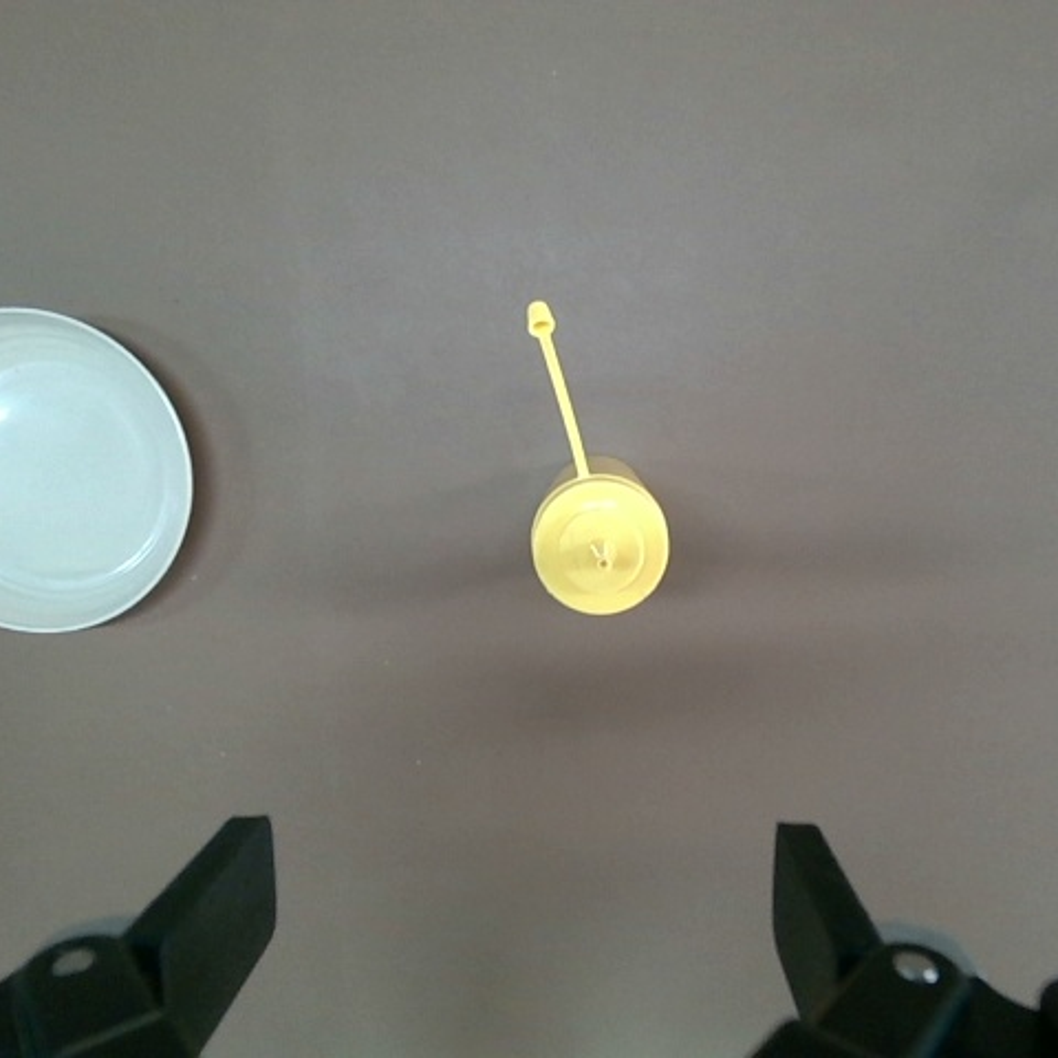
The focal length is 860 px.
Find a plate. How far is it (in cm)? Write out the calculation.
Pixel: (36, 490)
Opposite edges: (34, 309), (34, 631)
Size in pixels = 631 - 309 = 322 px
True size ≈ 19.8 cm
Distance = focal length * true size / size in pixels = 860 * 19.8 / 322 = 52.9 cm
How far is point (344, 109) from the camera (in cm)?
50.7
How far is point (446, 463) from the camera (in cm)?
53.8
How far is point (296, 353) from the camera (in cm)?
52.7
